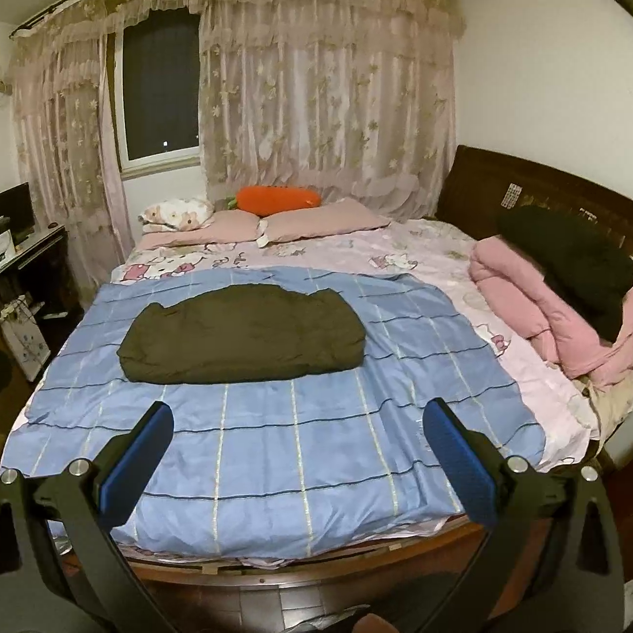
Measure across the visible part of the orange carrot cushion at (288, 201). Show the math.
True span ≈ 51.1 cm
Edge pixels: (235, 200), (321, 203)
Span in pixels = √((321 - 235)² + (203 - 200)²) = 86 px
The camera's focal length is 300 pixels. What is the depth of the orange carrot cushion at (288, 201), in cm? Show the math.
Depth = focal length × true span / span in pixels = 300 × 51.1 / 86 = 178.3 cm
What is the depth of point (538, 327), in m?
0.693
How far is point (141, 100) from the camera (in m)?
1.346
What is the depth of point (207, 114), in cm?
138.3
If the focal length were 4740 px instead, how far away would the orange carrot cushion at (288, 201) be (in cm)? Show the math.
Depth = focal length × true span / span in pixels = 4740 × 51.1 / 86 = 2816.4 cm
